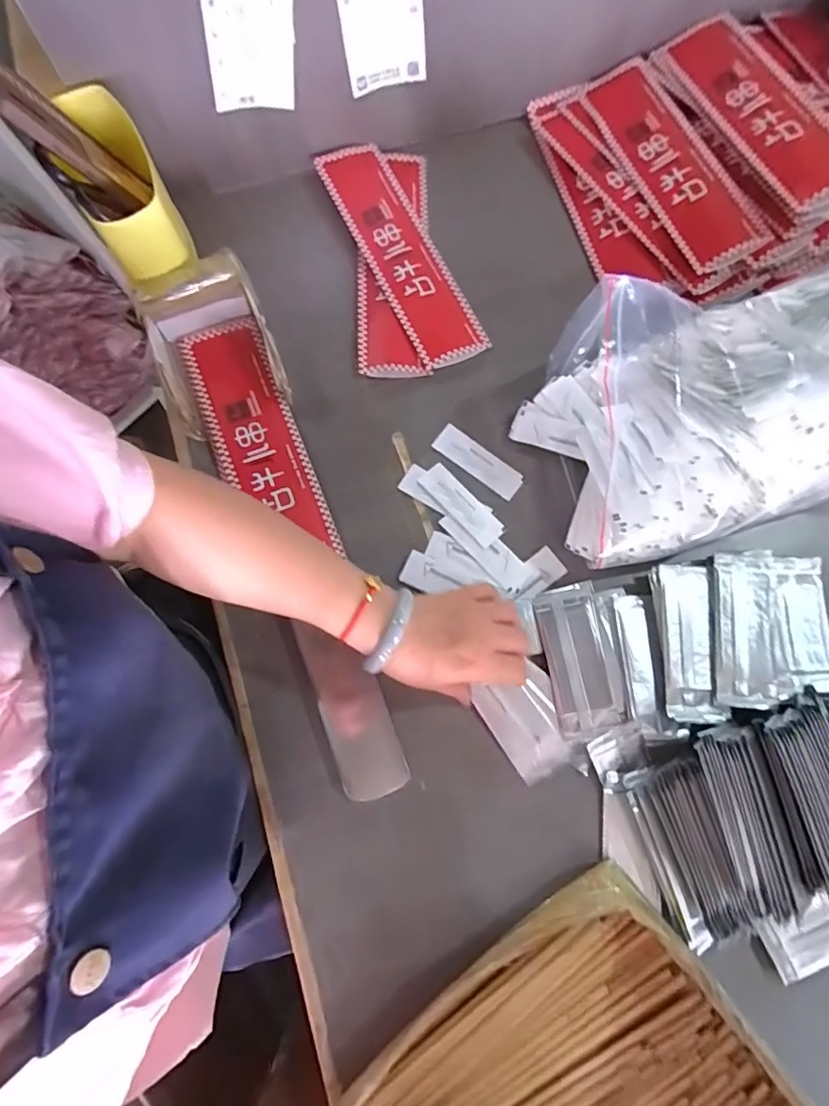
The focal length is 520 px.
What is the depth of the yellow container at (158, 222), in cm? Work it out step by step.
Edges: (72, 88), (164, 276)
Actual size: about 18.9 cm
Size in the image = sqrt((164 - 72)^2 + (276 - 88)^2) = 209 px
Depth = focal length * actual size / size in the image = 520 * 18.9 / 209 = 47.0 cm
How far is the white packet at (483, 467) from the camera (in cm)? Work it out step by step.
Edges: (439, 433), (518, 490)
Actual size: about 9.5 cm
Size in the image = sqrt((518 - 439)^2 + (490 - 433)^2) = 97 px
Depth = focal length * actual size / size in the image = 520 * 9.5 / 97 = 50.9 cm
